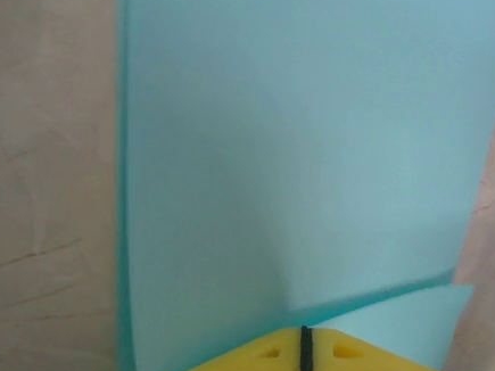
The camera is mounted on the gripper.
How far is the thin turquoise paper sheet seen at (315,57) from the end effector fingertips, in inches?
2.3 in

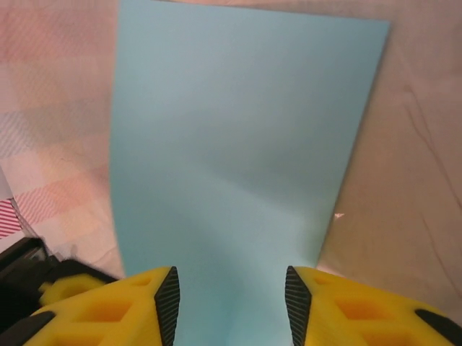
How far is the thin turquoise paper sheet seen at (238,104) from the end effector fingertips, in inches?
2.3 in

